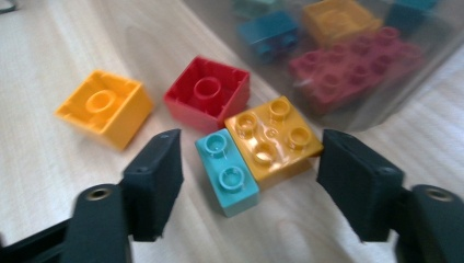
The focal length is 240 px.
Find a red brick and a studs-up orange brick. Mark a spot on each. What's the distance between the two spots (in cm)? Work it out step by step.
Red brick: pixel (209, 99), depth ≈ 11.2 cm
Studs-up orange brick: pixel (273, 136), depth ≈ 10.0 cm
Gap across the image ≈ 3.3 cm
Depth gap = 11.2 − 10.0 = 1.2 cm
Total distance = √(gap across the image² + depth gap²) = √(3.3² + 1.2²) = 3.5 cm
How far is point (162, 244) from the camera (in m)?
0.100
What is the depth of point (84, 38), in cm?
18.0
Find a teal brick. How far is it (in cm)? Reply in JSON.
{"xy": [227, 174], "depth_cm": 9.3}
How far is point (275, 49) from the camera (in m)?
0.133
